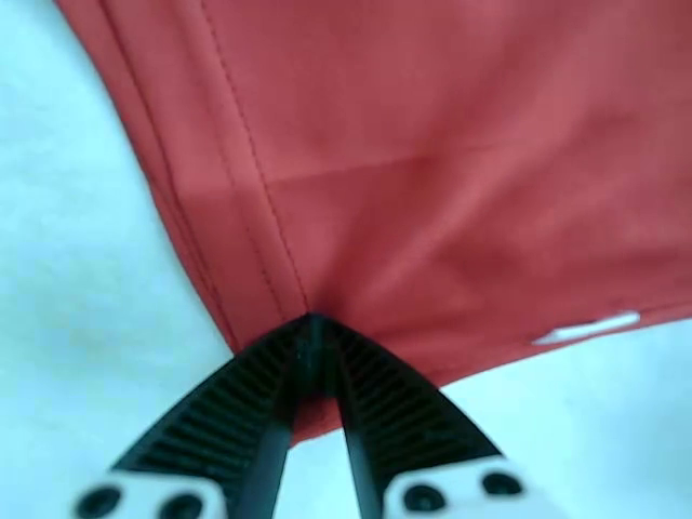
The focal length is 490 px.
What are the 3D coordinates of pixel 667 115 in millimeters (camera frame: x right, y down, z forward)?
(86, -38, 130)

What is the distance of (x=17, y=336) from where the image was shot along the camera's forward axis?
0.13m

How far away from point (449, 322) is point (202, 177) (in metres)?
0.07

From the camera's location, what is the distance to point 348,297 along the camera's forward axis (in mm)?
126

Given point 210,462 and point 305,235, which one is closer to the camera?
point 210,462

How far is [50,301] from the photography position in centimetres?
12.5

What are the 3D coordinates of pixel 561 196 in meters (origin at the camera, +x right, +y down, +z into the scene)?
(0.057, -0.017, 0.130)

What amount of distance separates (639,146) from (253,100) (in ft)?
0.33

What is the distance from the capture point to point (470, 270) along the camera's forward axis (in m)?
0.13

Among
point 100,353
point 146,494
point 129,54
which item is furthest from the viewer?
point 100,353

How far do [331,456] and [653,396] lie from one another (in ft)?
0.29

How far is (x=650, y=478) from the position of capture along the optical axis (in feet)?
0.45

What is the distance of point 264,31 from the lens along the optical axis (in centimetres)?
10.6

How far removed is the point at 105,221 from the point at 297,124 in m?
0.05

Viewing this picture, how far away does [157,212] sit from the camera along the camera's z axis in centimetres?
11.6

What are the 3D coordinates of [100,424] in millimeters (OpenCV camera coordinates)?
(-68, 46, 137)

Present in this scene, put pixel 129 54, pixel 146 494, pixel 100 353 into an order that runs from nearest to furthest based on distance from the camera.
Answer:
1. pixel 146 494
2. pixel 129 54
3. pixel 100 353

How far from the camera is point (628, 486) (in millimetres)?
137

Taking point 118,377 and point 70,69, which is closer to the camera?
point 70,69

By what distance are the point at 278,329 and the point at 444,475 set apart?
57mm

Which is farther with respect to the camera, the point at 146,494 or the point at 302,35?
the point at 302,35

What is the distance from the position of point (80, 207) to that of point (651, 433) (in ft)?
0.52

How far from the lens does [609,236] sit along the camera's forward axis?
0.14 meters
